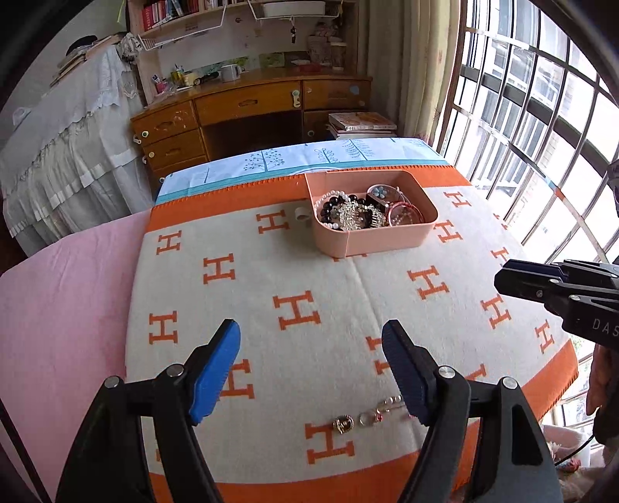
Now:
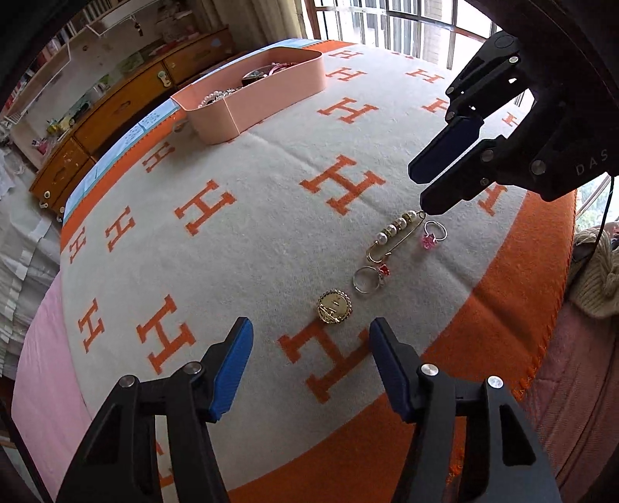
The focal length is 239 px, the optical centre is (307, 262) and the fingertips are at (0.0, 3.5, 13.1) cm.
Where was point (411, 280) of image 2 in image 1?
[390, 429]
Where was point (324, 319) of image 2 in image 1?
[334, 426]
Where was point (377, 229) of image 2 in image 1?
[390, 394]
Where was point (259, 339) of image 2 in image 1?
[295, 419]
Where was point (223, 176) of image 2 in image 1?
[319, 294]
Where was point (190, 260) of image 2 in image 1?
[272, 347]
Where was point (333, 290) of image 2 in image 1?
[347, 415]
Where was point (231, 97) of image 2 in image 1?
[355, 233]
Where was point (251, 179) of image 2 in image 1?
[337, 313]
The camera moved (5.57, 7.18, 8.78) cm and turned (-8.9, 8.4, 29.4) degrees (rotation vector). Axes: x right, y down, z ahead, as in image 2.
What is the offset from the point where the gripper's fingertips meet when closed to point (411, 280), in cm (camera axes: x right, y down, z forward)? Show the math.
Match in image 1: (390, 429)
Lens distortion: too large to triangulate
Depth by eye ≈ 13.3 cm
Right of the camera ≈ 6.2 cm
Down from the camera ≈ 1.1 cm
Offset = (right, down, depth) - fingertips = (6.2, 1.1, 13.3) - (0.0, 3.5, 13.1) = (6.2, -2.4, 0.2) cm
Between the fingers? no
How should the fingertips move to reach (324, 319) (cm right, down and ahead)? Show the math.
Match in image 1: (334, 426)
Lens distortion: too large to triangulate
Depth by eye ≈ 13.0 cm
Right of the camera = (x - centre x) × depth / focal length = (324 - 307) × 13.0 / 239 = 0.9 cm
Down from the camera = (y - centre y) × depth / focal length = (319 - 262) × 13.0 / 239 = 3.1 cm
Offset = (right, down, depth) - fingertips = (0.9, 3.1, 13.0) - (0.0, 3.5, 13.1) = (0.9, -0.4, -0.1) cm
Between the fingers? yes
